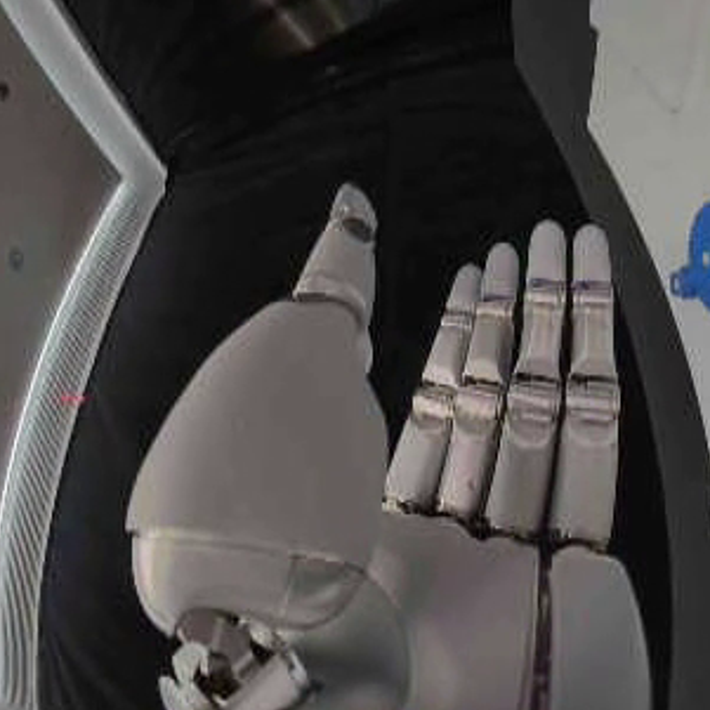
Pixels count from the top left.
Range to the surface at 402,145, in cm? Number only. 91.2
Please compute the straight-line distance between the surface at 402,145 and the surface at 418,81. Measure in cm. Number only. 32.3
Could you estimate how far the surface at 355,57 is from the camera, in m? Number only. 1.054
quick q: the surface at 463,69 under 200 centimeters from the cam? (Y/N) Y
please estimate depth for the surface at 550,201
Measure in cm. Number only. 66.7
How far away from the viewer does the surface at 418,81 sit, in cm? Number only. 101.4
